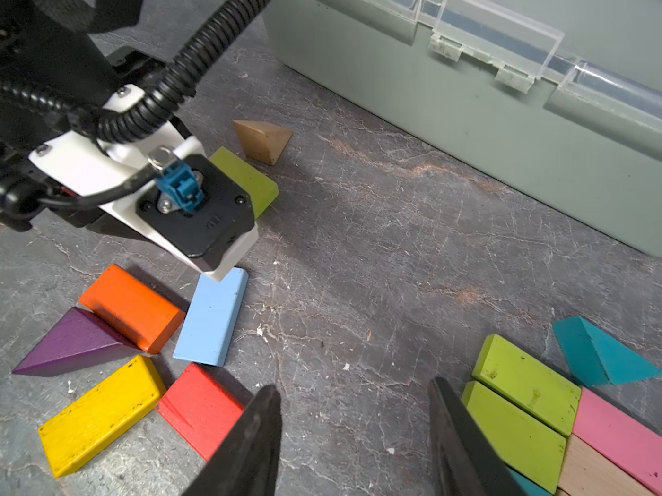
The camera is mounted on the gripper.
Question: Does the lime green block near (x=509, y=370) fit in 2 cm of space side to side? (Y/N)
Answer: N

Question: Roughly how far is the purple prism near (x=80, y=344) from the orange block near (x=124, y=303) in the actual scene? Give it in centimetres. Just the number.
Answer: 3

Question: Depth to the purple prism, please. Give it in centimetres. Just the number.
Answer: 19

